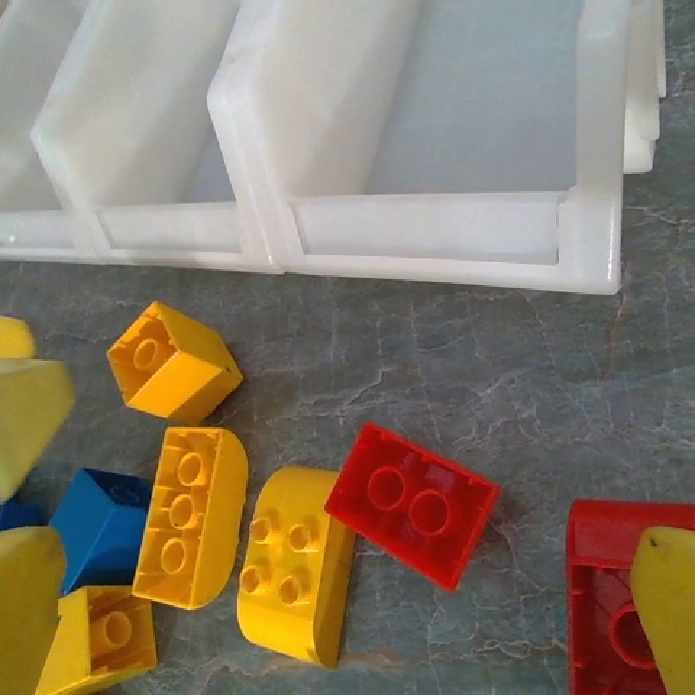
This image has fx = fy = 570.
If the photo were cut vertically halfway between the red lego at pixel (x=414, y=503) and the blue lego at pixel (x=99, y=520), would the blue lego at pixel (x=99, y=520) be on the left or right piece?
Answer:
left
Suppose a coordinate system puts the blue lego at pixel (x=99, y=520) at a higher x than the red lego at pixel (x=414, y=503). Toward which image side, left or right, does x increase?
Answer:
left
